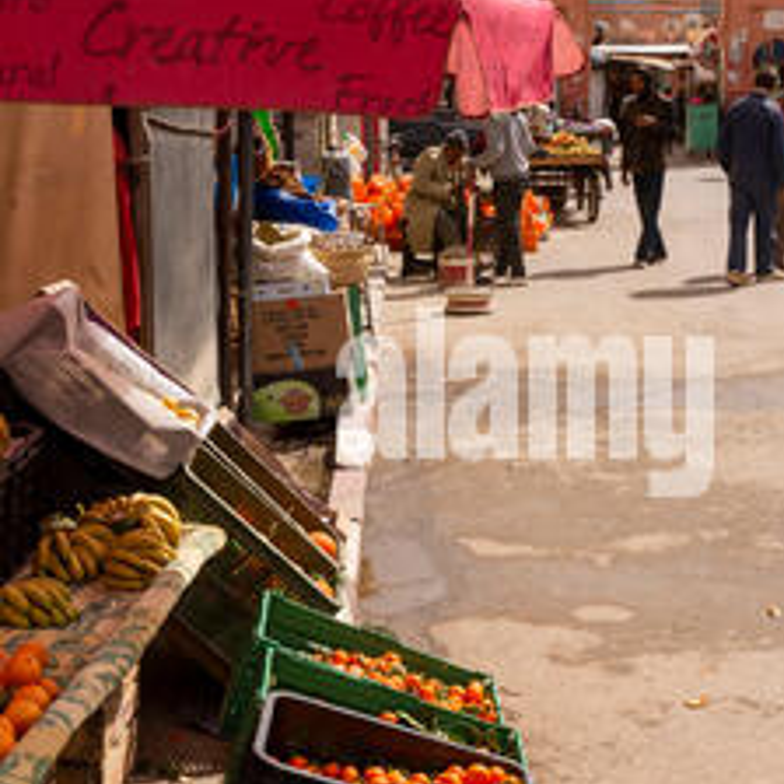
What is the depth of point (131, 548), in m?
5.066
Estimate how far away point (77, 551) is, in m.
5.070
